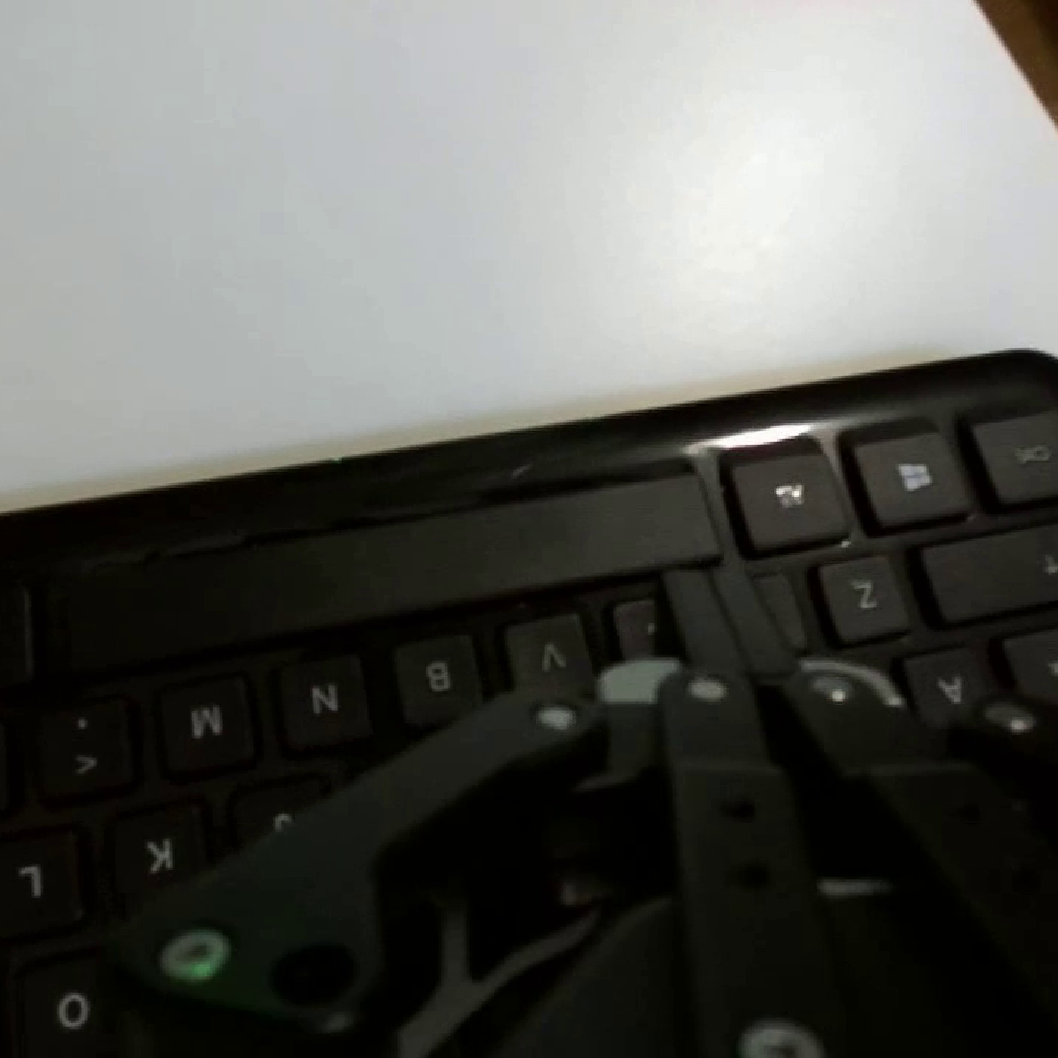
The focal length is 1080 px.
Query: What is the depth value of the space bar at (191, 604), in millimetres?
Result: 179 mm
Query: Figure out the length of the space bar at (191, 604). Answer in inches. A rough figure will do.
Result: 4 in
